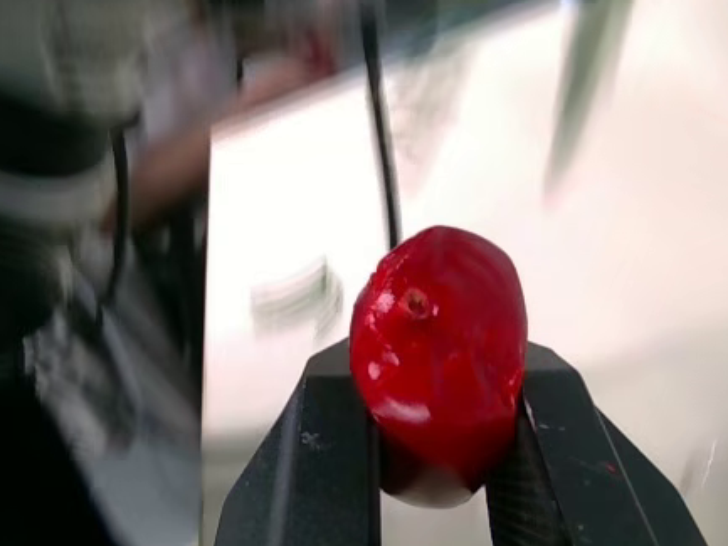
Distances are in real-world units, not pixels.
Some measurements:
Euclidean distance point (572, 415) to point (431, 288): 0.8 in.
Euclidean distance point (143, 83) to point (506, 441): 7.8 in.
Euclidean distance point (374, 373) to point (490, 474): 0.7 in.
depth at point (54, 257): 10.2 in.
point (374, 373) depth (from camera): 2.7 in.
point (431, 288) depth from viewpoint: 2.8 in.
sensor-to-point (143, 83) distance: 8.9 in.
